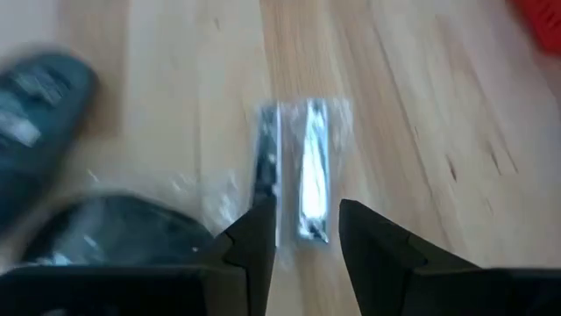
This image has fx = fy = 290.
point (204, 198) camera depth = 0.15 meters.
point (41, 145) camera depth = 0.13 meters.
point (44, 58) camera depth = 0.15 meters.
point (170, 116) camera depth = 0.16 meters.
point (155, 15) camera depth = 0.19 meters.
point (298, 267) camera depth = 0.14 meters.
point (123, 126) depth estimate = 0.16 meters.
